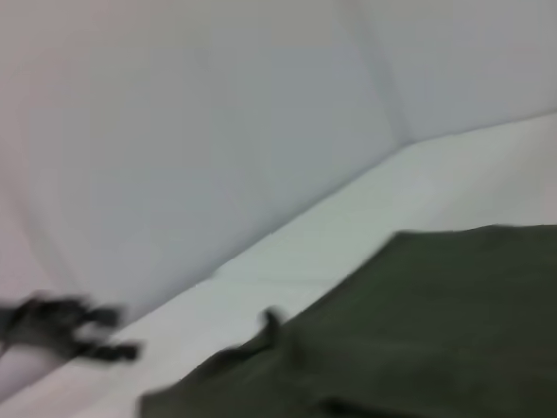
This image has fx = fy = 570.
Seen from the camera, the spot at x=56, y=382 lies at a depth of 731 mm.
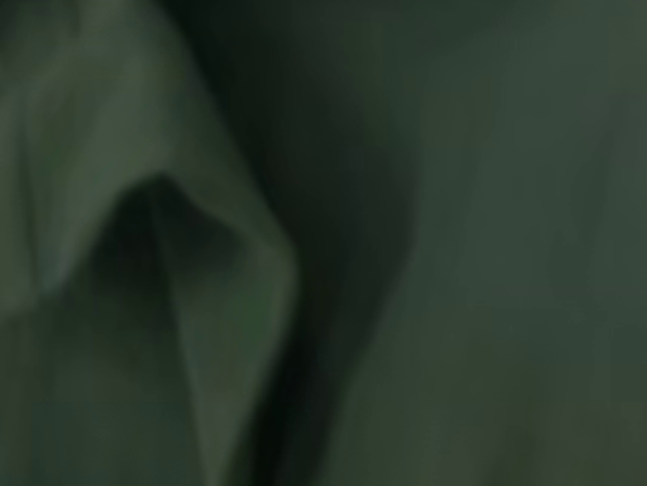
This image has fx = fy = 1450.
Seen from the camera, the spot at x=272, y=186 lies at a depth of 239 mm.
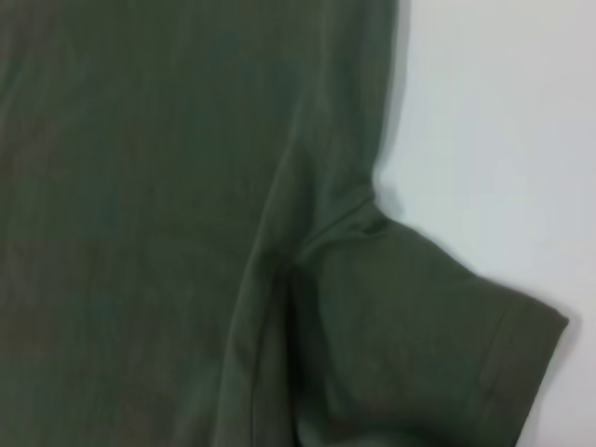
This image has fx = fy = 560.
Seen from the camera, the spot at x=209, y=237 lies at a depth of 285 mm.
